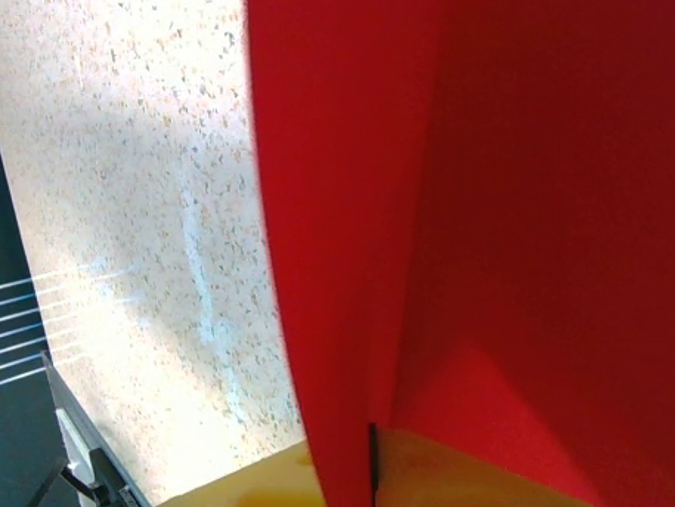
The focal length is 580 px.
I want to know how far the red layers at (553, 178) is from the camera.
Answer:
9.1 cm.
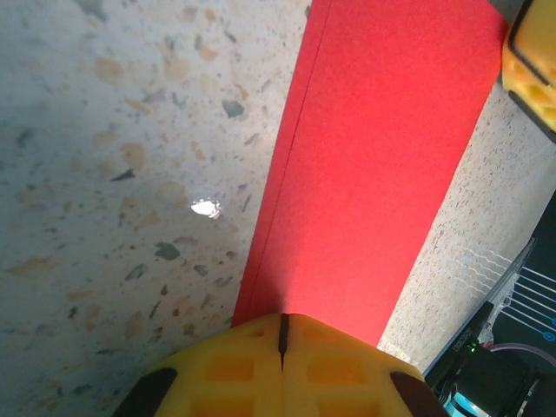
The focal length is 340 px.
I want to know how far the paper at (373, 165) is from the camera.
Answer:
9.3 cm.
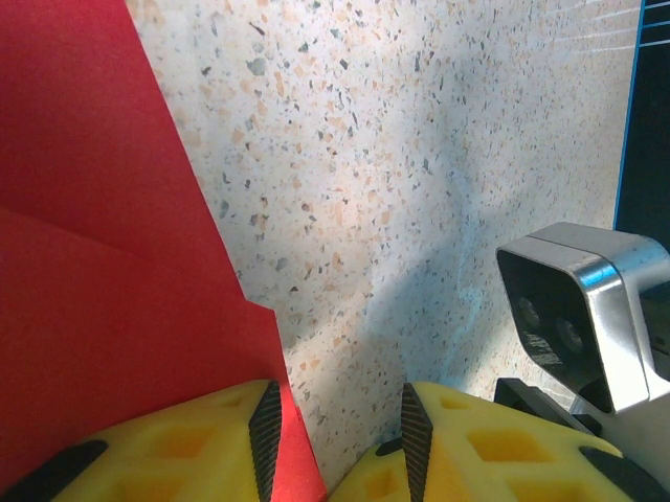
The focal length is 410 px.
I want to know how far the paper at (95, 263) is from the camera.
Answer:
6.5 cm.
